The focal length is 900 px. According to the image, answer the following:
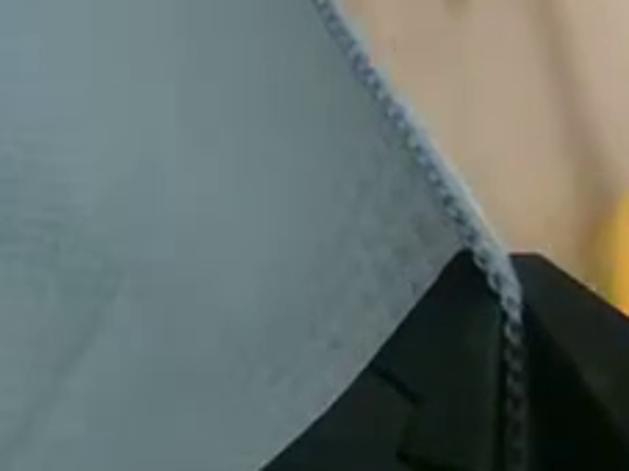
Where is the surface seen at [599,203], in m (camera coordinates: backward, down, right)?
(-0.382, -0.014, 0.125)

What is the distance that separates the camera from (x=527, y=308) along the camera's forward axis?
89 mm

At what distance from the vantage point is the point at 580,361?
0.076 meters

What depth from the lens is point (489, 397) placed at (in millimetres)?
71

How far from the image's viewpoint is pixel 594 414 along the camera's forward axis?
0.232 ft

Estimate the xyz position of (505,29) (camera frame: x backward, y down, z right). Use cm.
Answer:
(-39.4, -9.3, 8.6)

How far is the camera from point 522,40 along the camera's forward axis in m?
0.393

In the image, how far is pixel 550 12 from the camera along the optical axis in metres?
0.397

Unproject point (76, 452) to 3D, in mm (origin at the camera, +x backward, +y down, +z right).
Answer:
(-335, 74, -81)

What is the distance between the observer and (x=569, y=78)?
1.284 ft

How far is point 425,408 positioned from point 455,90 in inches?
13.07

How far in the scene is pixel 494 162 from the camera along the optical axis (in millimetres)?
381

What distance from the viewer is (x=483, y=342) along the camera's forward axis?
0.260ft
